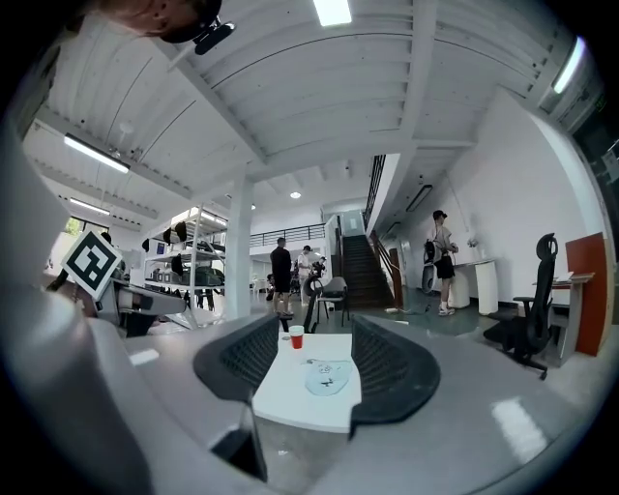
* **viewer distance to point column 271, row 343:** 8.5 centimetres.
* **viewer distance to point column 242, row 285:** 171.2 centimetres.
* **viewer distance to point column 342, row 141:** 167.3 centimetres.
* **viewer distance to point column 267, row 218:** 523.0 centimetres.
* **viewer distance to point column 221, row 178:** 215.0 centimetres.
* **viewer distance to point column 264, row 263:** 467.6 centimetres.
